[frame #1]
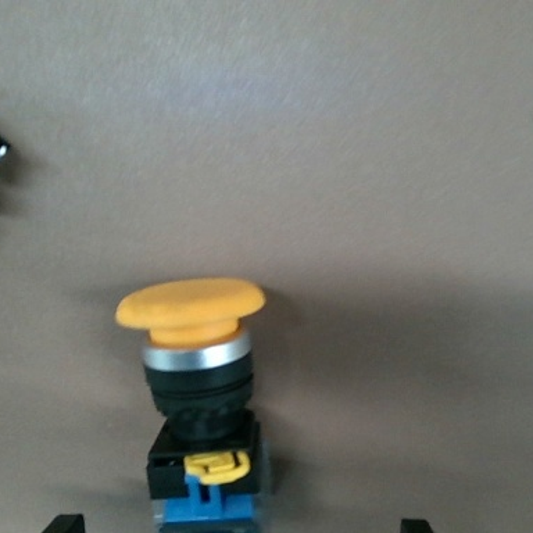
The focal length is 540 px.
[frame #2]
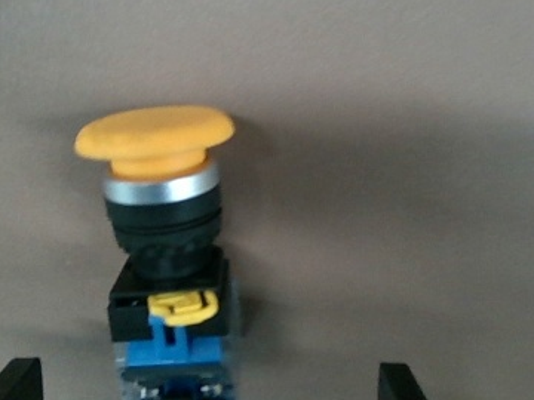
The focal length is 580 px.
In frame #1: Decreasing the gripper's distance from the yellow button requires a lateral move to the left.
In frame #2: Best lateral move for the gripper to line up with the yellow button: left.
